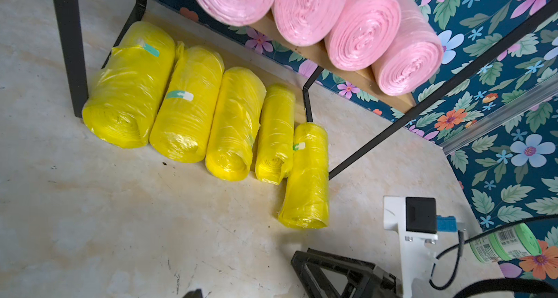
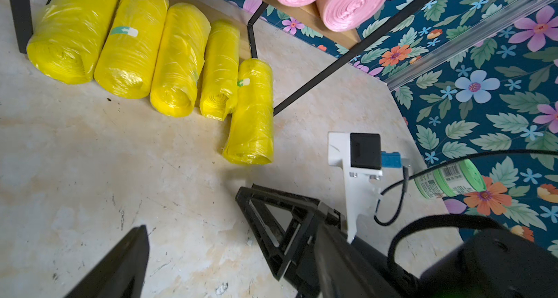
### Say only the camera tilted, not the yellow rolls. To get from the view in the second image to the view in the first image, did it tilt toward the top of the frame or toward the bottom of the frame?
toward the top of the frame

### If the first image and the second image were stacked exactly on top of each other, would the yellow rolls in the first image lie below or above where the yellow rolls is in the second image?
below

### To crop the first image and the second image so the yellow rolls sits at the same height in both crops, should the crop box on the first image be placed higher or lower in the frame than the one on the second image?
lower

